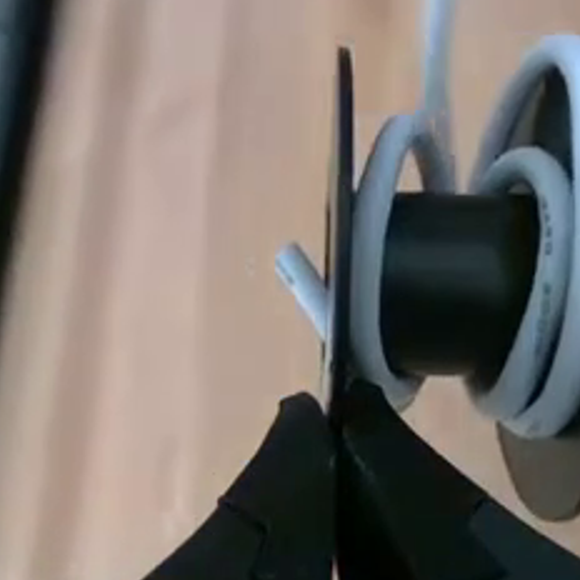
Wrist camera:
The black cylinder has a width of 2 cm.
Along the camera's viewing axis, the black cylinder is 11 cm out.
